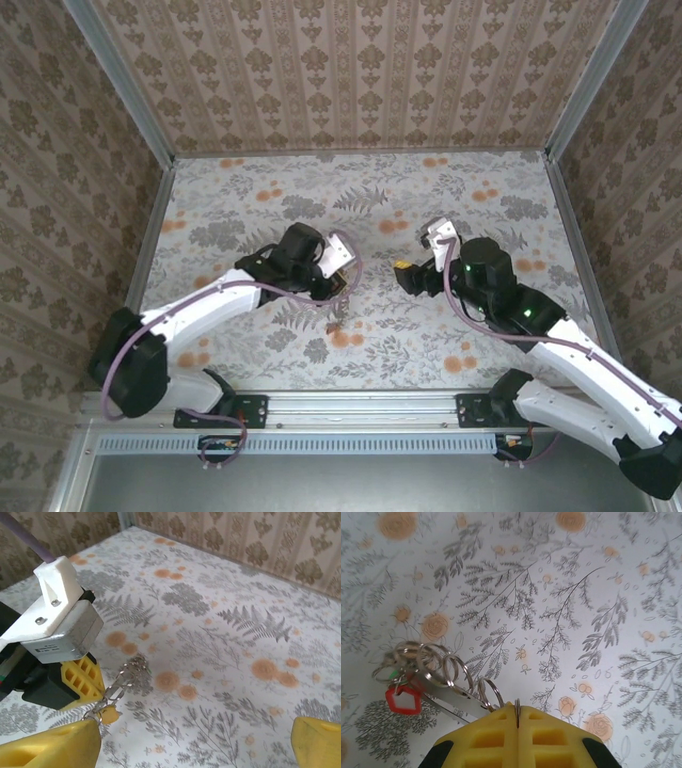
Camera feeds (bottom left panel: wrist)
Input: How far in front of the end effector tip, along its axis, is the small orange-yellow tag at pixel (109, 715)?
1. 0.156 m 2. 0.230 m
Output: 1
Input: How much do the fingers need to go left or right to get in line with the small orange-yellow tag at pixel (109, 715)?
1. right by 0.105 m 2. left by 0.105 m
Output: 2
